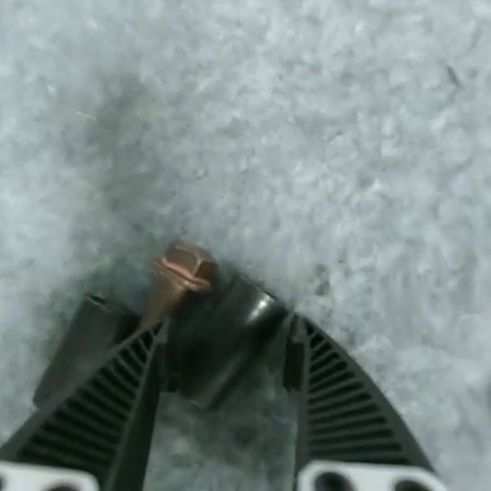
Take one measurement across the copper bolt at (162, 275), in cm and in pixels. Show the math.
Actual span ~ 1.4 cm
Edge pixels: (153, 261), (180, 301)
Apparent span = sqrt((180 - 153)**2 + (301 - 261)**2) = 48 px
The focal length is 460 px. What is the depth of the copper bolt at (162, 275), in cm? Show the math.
Depth = focal length * actual span / apparent span = 460 * 1.4 / 48 = 13.4 cm
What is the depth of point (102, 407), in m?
0.093
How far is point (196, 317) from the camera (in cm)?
12.5
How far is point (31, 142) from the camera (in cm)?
17.0
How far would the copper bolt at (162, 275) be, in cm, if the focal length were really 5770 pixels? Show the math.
Depth = focal length * actual span / apparent span = 5770 * 1.4 / 48 = 168.3 cm
